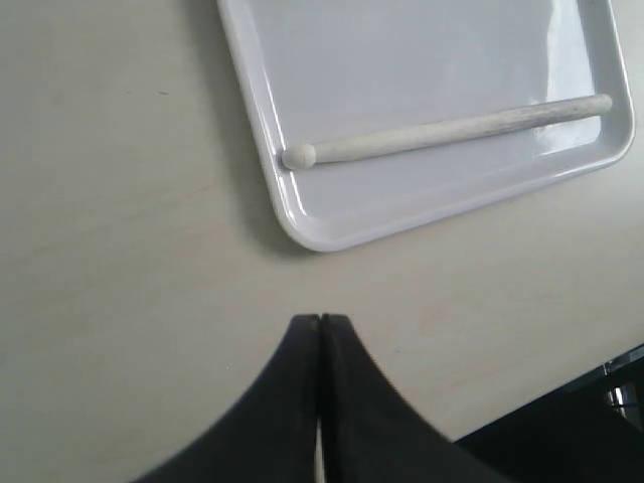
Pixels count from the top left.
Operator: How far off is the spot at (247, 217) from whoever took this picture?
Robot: 27.4 cm
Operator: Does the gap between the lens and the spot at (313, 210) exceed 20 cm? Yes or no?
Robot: Yes
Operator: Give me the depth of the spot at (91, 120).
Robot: 25.2 cm
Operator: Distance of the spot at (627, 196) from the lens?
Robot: 35.1 cm
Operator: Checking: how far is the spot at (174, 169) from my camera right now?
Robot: 26.3 cm
